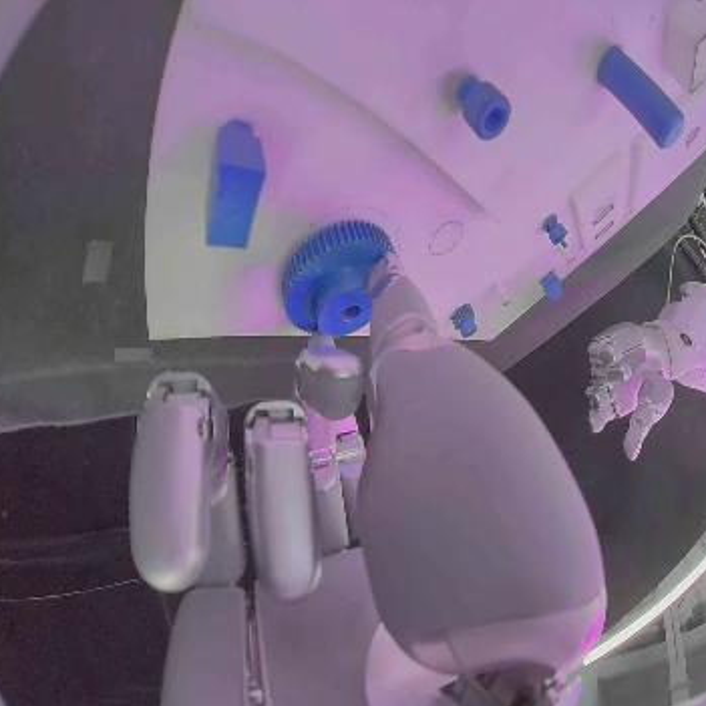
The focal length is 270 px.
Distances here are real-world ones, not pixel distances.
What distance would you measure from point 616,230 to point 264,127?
36.1 cm

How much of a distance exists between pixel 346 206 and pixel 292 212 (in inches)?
0.92

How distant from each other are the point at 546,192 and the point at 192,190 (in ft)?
0.634

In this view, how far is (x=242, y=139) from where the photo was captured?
6.5cm

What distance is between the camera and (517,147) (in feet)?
0.309

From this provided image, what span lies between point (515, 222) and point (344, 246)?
0.408ft

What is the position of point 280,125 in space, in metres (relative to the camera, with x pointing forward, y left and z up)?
(0.076, 0.025, 0.058)

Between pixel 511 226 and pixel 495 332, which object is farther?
pixel 495 332

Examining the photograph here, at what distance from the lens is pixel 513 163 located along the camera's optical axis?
0.332 ft

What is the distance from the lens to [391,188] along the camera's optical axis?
4.41 inches

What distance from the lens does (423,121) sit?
7.7 centimetres

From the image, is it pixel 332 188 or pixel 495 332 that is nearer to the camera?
pixel 332 188

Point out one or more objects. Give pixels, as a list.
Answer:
- blue gear (332, 274)

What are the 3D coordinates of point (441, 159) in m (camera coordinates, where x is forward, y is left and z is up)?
(0.092, -0.032, 0.060)

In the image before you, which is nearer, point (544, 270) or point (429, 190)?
point (429, 190)

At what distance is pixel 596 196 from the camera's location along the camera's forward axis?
14.1cm

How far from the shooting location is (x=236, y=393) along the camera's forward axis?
0.694 feet

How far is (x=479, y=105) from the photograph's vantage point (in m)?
0.063
